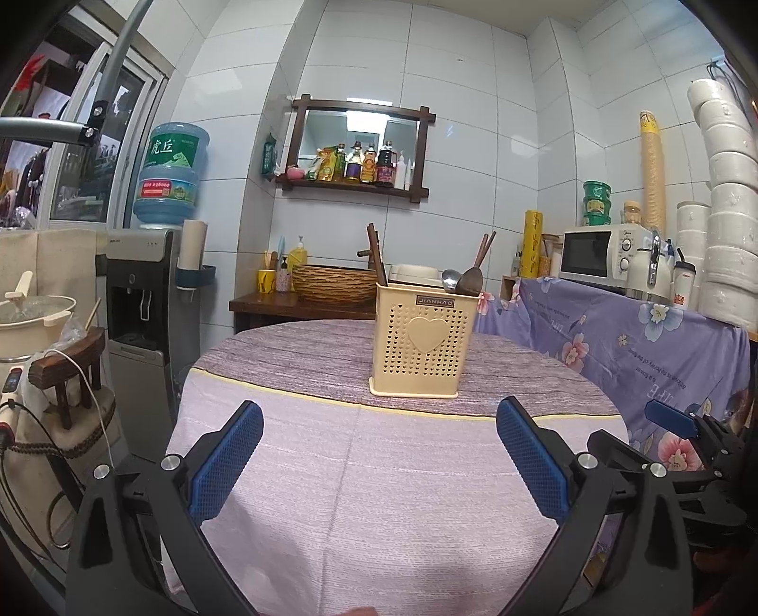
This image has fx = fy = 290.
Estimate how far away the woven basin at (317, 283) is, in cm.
110.4
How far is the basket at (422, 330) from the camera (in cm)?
41.2
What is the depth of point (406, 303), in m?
0.375
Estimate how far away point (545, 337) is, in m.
1.062
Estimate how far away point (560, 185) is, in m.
1.224
